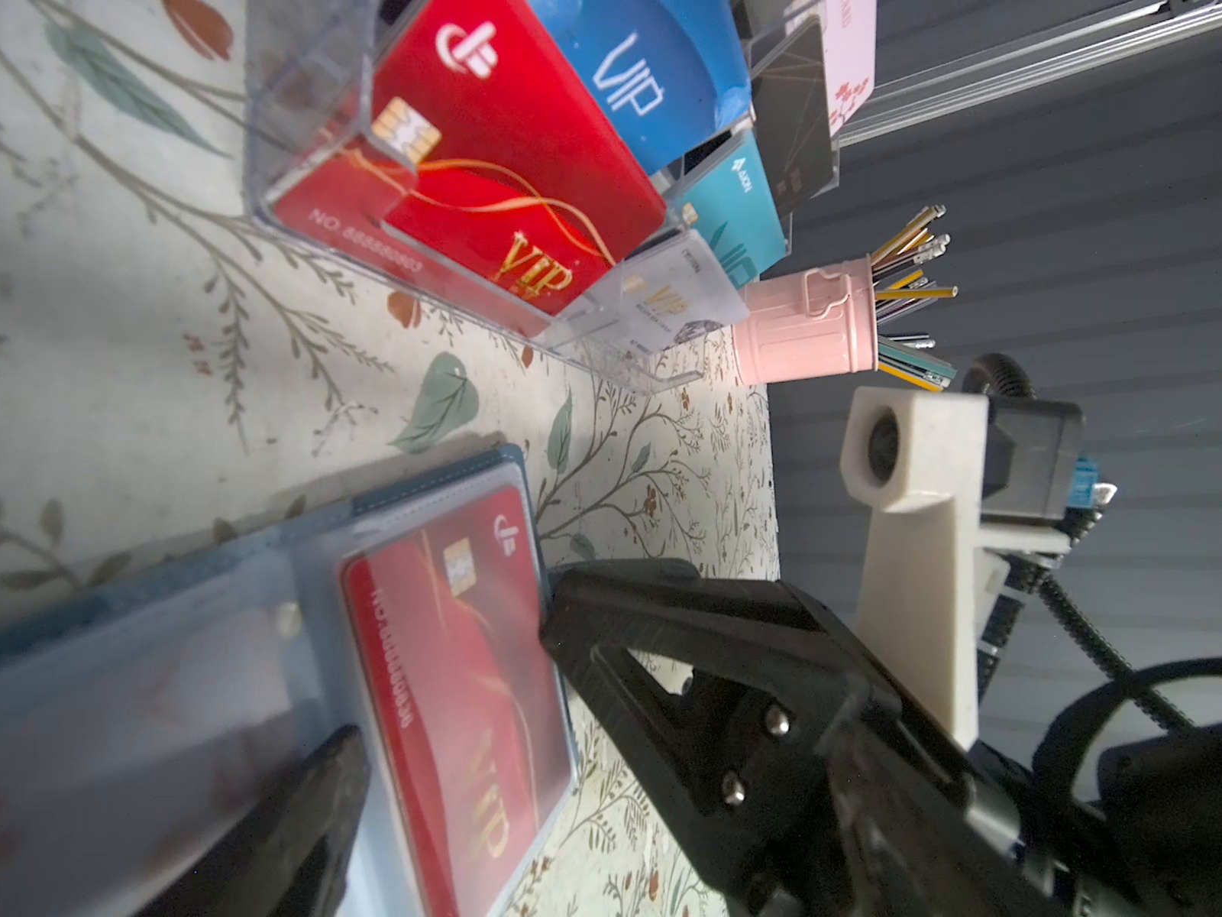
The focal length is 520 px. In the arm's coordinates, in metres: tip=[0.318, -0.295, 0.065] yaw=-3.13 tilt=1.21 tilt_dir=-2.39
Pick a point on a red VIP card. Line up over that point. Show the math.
Red VIP card: pixel (445, 590)
Where the gripper would land: (431, 731)
Gap right in the image ~ 0.001 m
Gap up in the image ~ 0.027 m
Image right, in the arm's axes = (cos(yaw), sin(yaw)) = (cos(-3.13), sin(-3.13)) = (-1.000, -0.012)
Image up, in the arm's axes = (-sin(yaw), cos(yaw)) = (0.012, -1.000)
Move = gap right * image right + gap up * image up = 0.001 * (-1.000, -0.012) + 0.027 * (0.012, -1.000) = (-0.001, -0.027) m
New position = tip + move = (0.318, -0.295) + (-0.001, -0.027) = (0.317, -0.322) m
Length of the move = sqrt((-0.001)**2 + (-0.027)**2) = 0.027 m
Lined up before moving (within 0.02 m)? 0.027 >= 0.02, so no
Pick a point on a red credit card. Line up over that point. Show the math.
Red credit card: pixel (476, 65)
Where the gripper would land: (431, 731)
Gap right in the image ~ -0.036 m (measured in the arm's xy plane; from this camera angle, the point appears right of the landing spot)
Gap up in the image ~ 0.110 m
Image right, in the arm's axes = (cos(yaw), sin(yaw)) = (cos(-3.13), sin(-3.13)) = (-1.000, -0.012)
Image up, in the arm's axes = (-sin(yaw), cos(yaw)) = (0.012, -1.000)
Move = gap right * image right + gap up * image up = -0.036 * (-1.000, -0.012) + 0.110 * (0.012, -1.000) = (0.037, -0.110) m
New position = tip + move = (0.318, -0.295) + (0.037, -0.110) = (0.355, -0.405) m
Length of the move = sqrt(0.037**2 + (-0.110)**2) = 0.116 m
Lined up before moving (within 0.02 m)? 0.116 >= 0.02, so no
